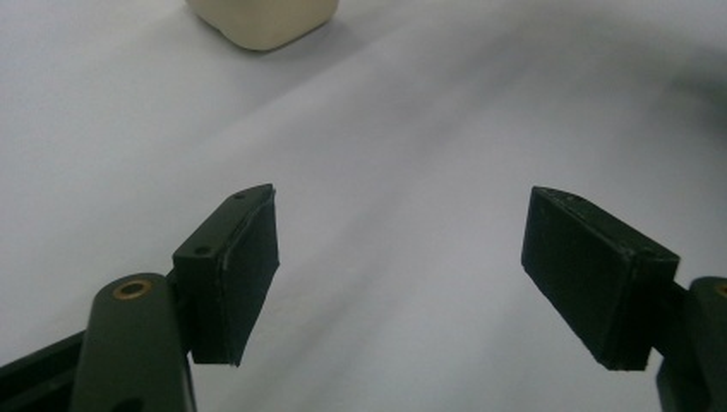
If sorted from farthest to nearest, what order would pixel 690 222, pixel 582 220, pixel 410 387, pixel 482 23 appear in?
pixel 482 23
pixel 690 222
pixel 410 387
pixel 582 220

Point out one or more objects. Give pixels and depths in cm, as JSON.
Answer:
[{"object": "cup", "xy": [261, 21], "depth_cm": 20.3}]

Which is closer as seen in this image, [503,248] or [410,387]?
[410,387]

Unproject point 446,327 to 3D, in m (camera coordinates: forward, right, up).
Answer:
(0.162, 0.036, -0.053)

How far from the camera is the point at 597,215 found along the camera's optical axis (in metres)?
0.082

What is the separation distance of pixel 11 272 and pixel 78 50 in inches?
5.28

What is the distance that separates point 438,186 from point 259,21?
132 millimetres

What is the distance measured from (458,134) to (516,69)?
0.273 ft

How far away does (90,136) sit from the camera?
0.184 meters

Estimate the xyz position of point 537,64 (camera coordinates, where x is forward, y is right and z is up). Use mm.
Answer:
(264, 124, 101)

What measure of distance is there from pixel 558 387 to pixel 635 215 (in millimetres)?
113

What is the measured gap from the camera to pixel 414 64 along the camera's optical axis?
0.245m

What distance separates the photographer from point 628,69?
0.904 ft

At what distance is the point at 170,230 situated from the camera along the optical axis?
6.51 inches

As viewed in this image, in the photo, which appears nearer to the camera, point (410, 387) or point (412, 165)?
point (410, 387)

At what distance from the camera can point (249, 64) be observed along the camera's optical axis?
22.4 cm

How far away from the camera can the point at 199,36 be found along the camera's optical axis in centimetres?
23.0

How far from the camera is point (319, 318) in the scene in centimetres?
15.6
